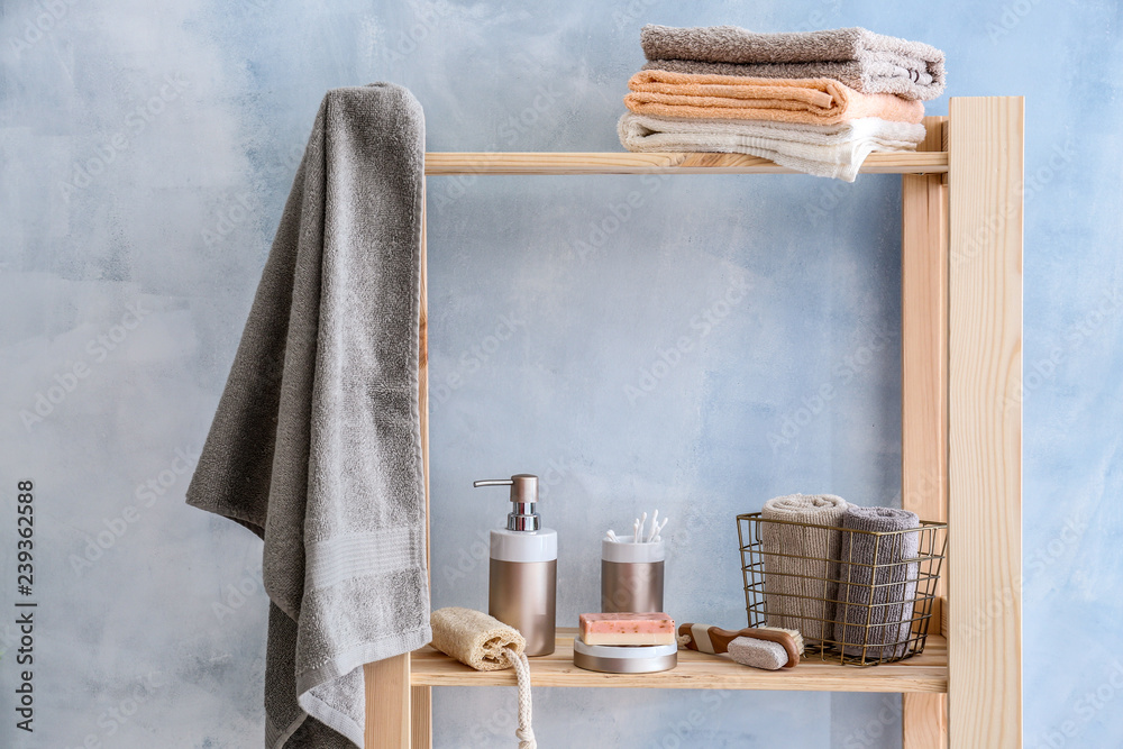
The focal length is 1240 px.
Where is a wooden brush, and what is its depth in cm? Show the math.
Position in the image: (746, 644)
Edges: (678, 636), (802, 651)
Apparent span = sqrt((802 - 678)^2 + (651 - 636)^2) = 125 px
True span: about 12.7 cm
Distance = focal length * true span / apparent span = 1240 * 12.7 / 125 = 126.0 cm
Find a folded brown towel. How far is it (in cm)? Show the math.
Position in the image: (802, 56)
Edges: (640, 40), (943, 70)
Apparent span = sqrt((943 - 640)^2 + (70 - 40)^2) = 304 px
True span: about 30.9 cm
Distance = focal length * true span / apparent span = 1240 * 30.9 / 304 = 126.0 cm
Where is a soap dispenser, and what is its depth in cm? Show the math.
Position in the image: (525, 566)
Edges: (516, 474), (533, 654)
Apparent span = sqrt((533 - 516)^2 + (654 - 474)^2) = 181 px
True span: about 19.0 cm
Distance = focal length * true span / apparent span = 1240 * 19.0 / 181 = 130.2 cm
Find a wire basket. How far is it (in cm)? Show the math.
Position in the image: (842, 586)
Edges: (741, 566), (930, 602)
Apparent span = sqrt((930 - 741)^2 + (602 - 566)^2) = 192 px
True span: about 20.0 cm
Distance = focal length * true span / apparent span = 1240 * 20.0 / 192 = 129.2 cm
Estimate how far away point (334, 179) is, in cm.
122.4
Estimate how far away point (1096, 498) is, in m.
1.46
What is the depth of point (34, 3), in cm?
150.4
